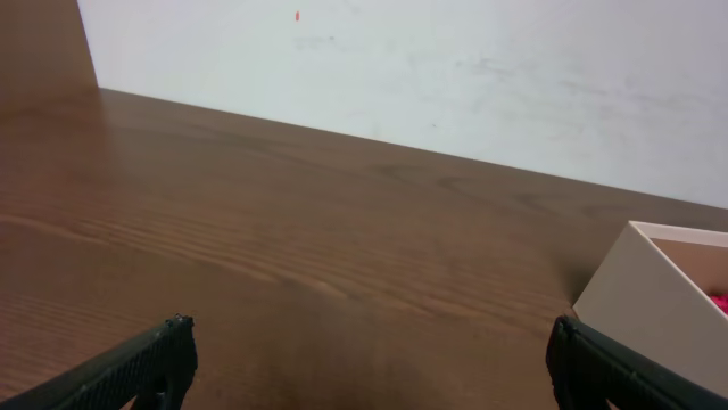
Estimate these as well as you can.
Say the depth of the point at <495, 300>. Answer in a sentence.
I'd estimate 34.5 cm.

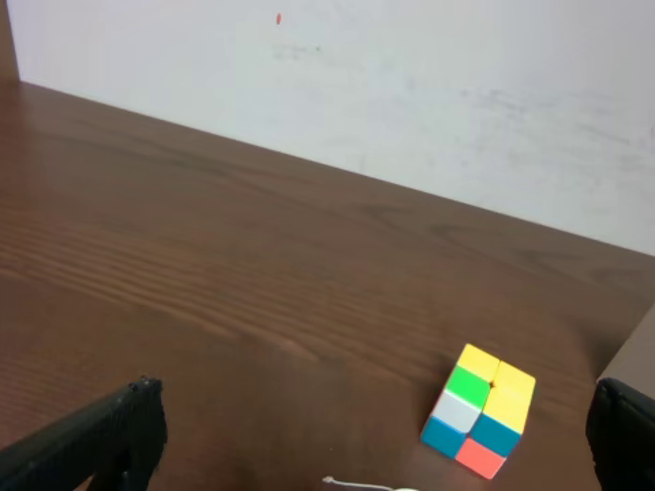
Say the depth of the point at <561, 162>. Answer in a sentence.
I'd estimate 54.8 cm.

